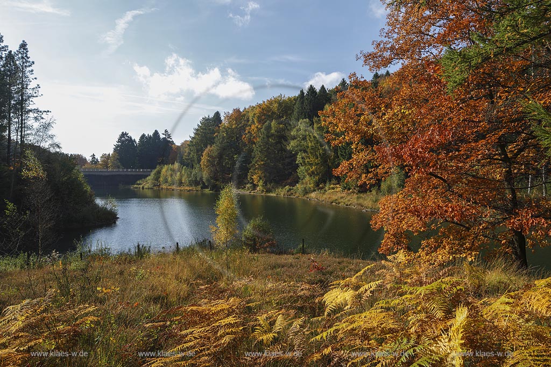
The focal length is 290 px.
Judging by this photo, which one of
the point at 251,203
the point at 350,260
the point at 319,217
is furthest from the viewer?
the point at 251,203

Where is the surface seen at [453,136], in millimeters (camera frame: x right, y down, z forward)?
(4544, -1192, 7434)

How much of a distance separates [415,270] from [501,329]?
2.12 metres

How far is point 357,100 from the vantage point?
36.9ft

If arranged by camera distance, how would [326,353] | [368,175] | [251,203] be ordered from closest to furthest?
[326,353] → [368,175] → [251,203]

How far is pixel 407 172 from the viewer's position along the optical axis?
9.28 meters

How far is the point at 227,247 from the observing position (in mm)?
18438

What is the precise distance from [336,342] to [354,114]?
8606mm

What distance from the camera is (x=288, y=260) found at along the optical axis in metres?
12.1

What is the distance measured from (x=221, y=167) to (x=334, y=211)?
34.1 metres

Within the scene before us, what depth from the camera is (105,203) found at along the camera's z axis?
37.2 metres

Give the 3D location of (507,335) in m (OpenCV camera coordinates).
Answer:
(2.19, 1.44, 2.75)

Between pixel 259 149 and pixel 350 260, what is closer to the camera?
pixel 350 260

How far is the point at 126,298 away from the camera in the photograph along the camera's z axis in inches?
233

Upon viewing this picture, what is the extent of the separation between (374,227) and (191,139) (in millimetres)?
67306

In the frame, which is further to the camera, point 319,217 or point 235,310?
point 319,217

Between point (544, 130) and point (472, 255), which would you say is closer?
point (544, 130)

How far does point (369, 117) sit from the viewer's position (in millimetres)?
10016

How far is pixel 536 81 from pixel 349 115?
5.00 m

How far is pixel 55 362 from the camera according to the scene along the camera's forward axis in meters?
3.34

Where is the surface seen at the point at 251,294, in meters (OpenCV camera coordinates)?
(-0.49, 2.28, 6.00)

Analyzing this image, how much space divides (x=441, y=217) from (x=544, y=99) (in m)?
3.32

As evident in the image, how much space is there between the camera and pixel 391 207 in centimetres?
917
